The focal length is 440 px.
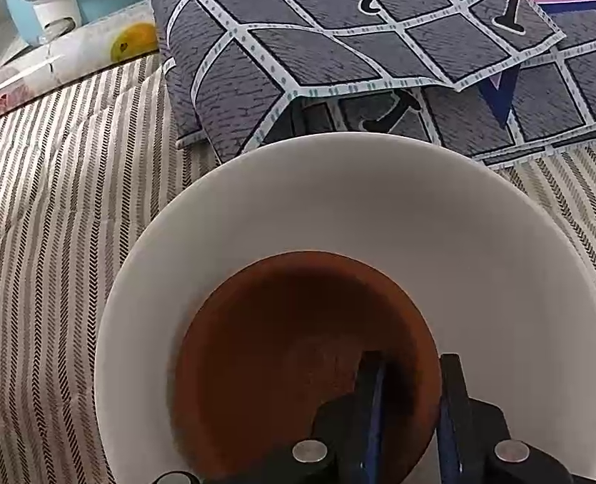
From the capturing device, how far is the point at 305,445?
0.257 feet

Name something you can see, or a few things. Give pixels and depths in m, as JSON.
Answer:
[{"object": "white ceramic bowl", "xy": [355, 211], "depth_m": 0.124}]

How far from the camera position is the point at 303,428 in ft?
0.393

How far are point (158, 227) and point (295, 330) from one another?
0.158 feet

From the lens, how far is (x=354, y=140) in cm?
11.5

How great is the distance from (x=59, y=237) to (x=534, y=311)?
7.81 inches

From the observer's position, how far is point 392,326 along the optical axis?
109 millimetres

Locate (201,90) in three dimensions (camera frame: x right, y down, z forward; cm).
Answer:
(-3.6, -5.2, 14.6)

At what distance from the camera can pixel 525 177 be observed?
17.4 centimetres

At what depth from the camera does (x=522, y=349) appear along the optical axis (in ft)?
0.329

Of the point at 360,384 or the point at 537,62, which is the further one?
the point at 537,62

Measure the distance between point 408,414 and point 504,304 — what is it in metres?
0.039

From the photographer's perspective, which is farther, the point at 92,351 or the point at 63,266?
the point at 63,266

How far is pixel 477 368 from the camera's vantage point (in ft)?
0.362

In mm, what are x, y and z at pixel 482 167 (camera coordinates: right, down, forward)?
(47, -20, 106)

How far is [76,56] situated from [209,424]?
9.03 inches

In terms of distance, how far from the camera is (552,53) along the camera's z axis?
0.577ft

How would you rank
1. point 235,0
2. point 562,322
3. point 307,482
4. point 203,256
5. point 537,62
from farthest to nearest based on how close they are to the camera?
point 537,62 → point 235,0 → point 203,256 → point 562,322 → point 307,482
